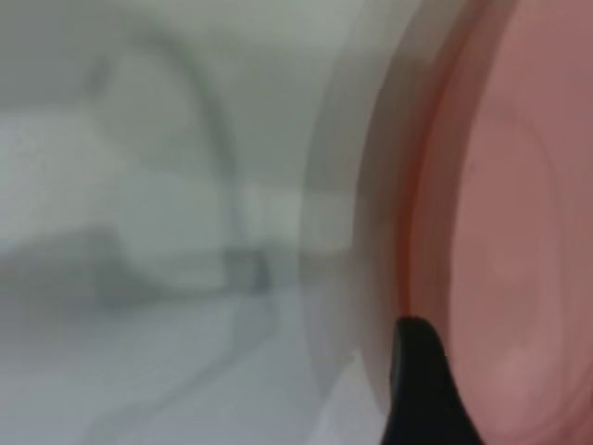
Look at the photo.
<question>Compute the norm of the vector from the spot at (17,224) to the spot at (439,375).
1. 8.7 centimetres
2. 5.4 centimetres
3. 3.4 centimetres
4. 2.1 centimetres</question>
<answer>1. 8.7 centimetres</answer>
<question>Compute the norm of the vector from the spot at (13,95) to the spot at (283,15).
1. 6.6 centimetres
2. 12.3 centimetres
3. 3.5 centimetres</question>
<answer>1. 6.6 centimetres</answer>
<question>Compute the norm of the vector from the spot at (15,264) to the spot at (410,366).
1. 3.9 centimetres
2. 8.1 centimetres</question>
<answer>2. 8.1 centimetres</answer>
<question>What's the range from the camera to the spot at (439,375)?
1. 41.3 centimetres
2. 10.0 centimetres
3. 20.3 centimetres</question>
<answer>2. 10.0 centimetres</answer>
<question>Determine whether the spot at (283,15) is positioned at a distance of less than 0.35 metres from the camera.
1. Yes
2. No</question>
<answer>1. Yes</answer>
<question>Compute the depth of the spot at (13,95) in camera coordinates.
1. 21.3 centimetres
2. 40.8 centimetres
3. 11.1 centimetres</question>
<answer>3. 11.1 centimetres</answer>
